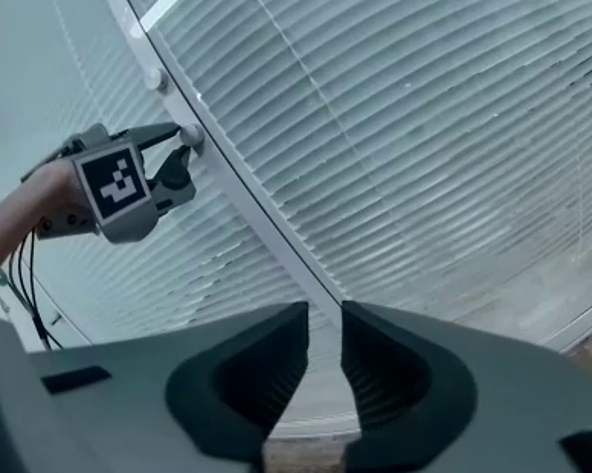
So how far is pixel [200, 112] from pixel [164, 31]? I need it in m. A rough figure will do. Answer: 0.15 meters.
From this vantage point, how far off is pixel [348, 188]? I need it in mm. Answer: 318 millimeters.
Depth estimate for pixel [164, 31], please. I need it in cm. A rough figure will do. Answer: 24 centimeters.
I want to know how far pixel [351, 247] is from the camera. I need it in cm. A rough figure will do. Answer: 37 centimeters.
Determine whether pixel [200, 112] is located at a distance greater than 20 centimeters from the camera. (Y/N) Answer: Y.
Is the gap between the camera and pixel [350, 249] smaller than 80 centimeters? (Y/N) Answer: Y.
